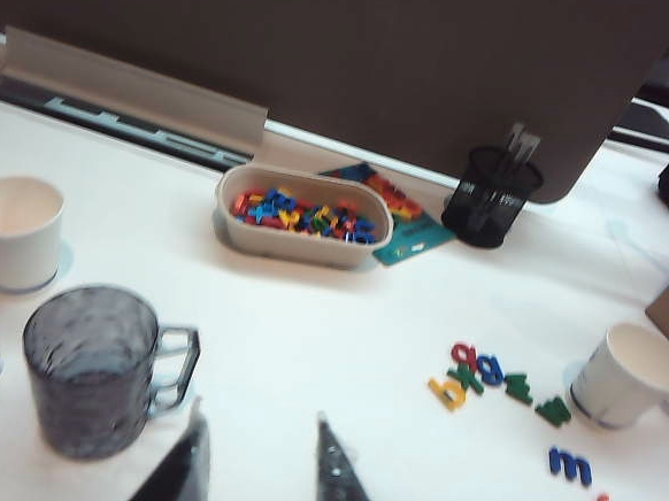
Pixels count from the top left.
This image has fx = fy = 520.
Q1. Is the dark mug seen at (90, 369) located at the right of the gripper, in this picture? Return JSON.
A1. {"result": false}

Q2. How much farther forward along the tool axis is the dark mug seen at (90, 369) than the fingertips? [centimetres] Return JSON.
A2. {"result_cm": 21.2}

